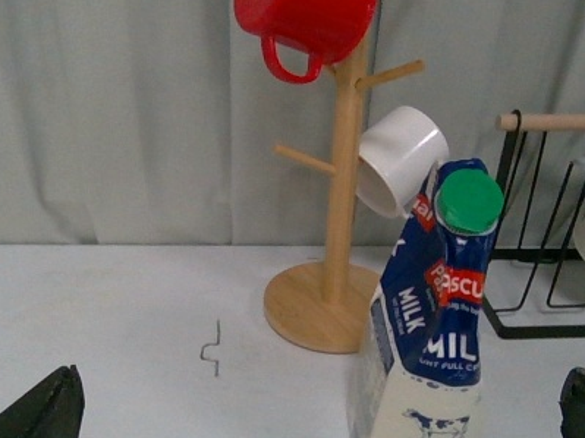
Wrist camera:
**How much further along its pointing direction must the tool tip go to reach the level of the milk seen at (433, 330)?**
15.9 cm

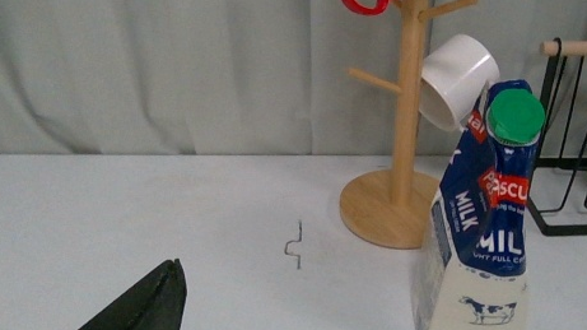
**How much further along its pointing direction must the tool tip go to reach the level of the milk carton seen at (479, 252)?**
15.5 cm

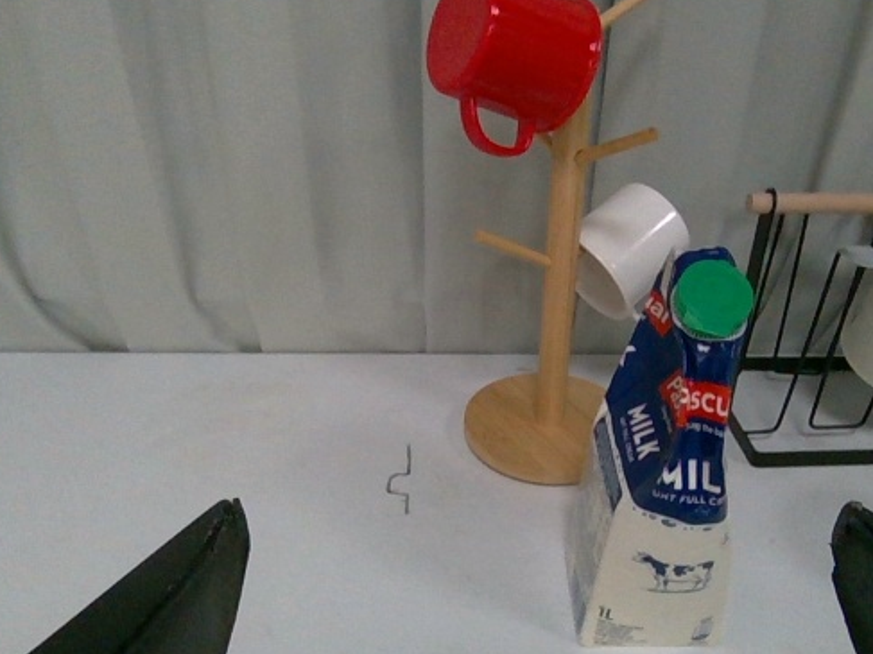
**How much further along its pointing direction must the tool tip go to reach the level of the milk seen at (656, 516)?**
15.3 cm

